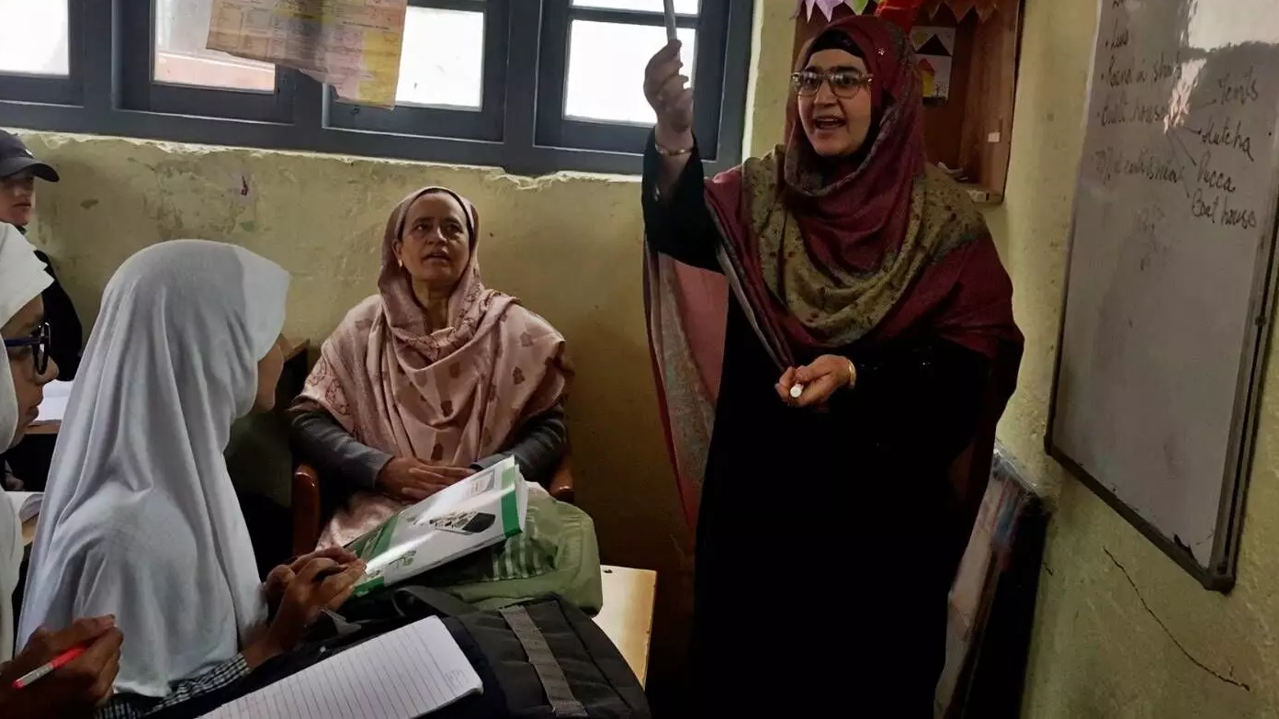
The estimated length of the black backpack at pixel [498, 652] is 0.47m.
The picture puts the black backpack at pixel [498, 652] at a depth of 1.37m.
